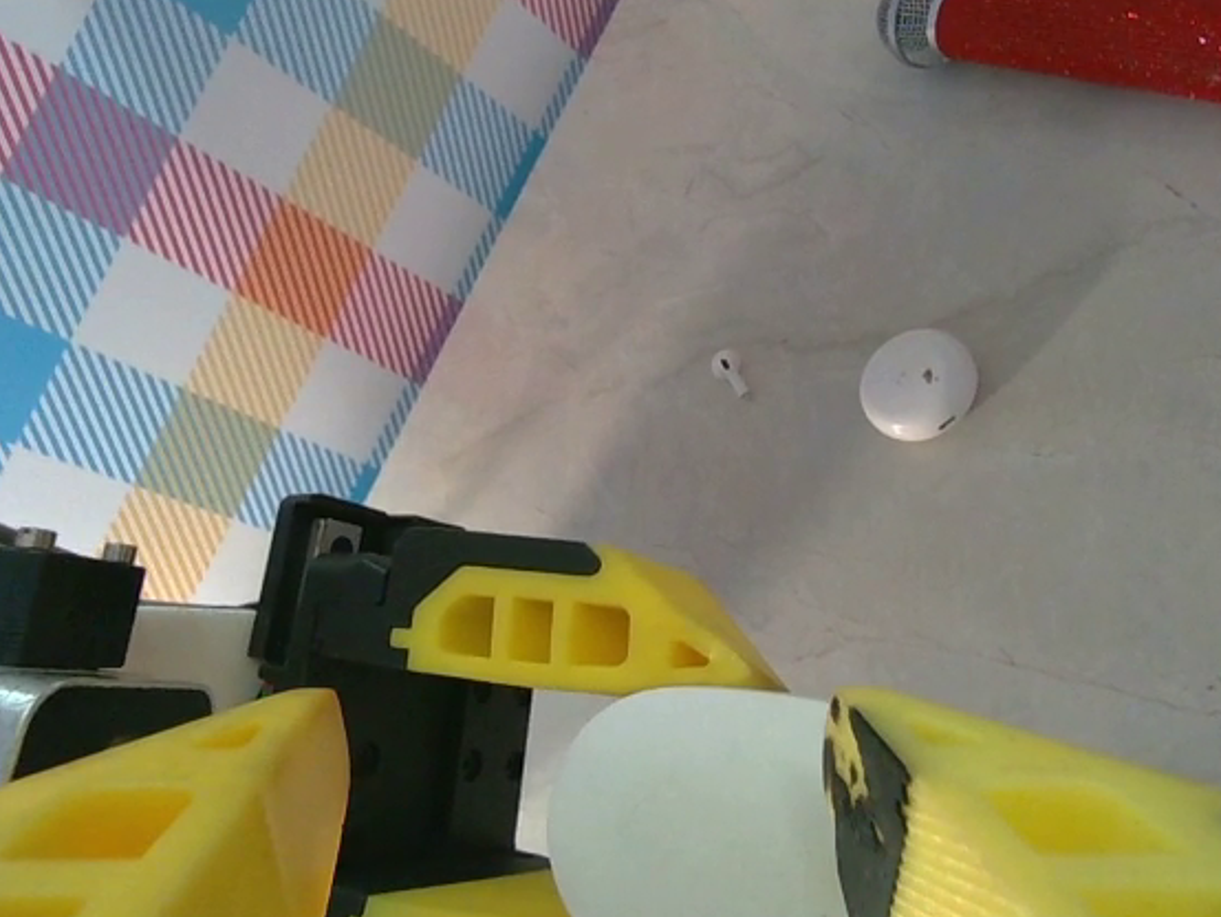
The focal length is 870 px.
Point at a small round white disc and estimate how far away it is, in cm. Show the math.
Location: (920, 380)
Opposite edges: (868, 418), (969, 351)
Size in the image = sqrt((969 - 868)**2 + (418 - 351)**2) = 121 px
True size ~ 4.9 cm
Distance = focal length * true size / size in the image = 870 * 4.9 / 121 = 35.2 cm
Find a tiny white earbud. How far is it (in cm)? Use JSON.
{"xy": [724, 364], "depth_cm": 46.8}
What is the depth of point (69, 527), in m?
0.67
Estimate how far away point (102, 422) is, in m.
0.67
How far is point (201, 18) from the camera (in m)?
0.65
